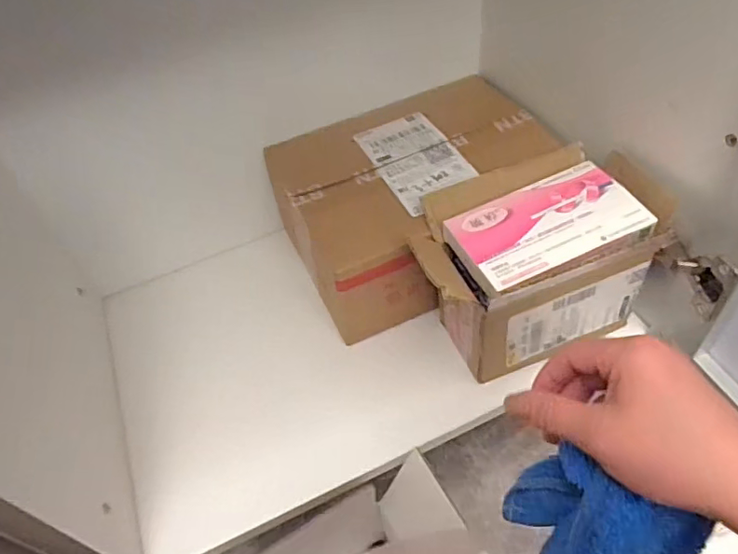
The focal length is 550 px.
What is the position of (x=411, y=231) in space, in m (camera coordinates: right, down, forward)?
(0.035, -0.037, 0.458)

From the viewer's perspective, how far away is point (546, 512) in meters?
0.324

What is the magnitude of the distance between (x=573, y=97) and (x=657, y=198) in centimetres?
12.6

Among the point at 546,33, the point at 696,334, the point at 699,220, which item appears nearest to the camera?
the point at 699,220

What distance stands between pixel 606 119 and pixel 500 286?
0.185 metres

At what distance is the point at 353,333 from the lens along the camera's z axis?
1.673 feet

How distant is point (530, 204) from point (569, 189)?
1.39 inches

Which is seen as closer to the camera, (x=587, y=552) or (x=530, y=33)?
(x=587, y=552)

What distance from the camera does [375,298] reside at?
49.1 centimetres

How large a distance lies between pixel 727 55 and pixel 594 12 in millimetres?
130

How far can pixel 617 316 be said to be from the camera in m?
0.472

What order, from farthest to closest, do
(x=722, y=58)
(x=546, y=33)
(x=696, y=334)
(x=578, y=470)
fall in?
(x=546, y=33) > (x=696, y=334) > (x=722, y=58) > (x=578, y=470)

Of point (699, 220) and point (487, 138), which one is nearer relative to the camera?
point (699, 220)

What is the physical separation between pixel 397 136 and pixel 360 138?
37 millimetres

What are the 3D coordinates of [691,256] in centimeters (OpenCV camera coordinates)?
(23.8, -1.5, 40.9)

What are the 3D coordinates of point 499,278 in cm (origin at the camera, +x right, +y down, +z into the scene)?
(9.2, 0.1, 39.1)

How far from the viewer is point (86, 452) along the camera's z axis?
468mm

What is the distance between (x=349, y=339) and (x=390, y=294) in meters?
0.063

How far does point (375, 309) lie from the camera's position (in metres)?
0.495

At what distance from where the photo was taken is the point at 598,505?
0.273m

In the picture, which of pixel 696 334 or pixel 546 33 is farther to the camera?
pixel 546 33

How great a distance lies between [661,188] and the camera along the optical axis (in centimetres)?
41.2

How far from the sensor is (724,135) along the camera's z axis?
1.161ft
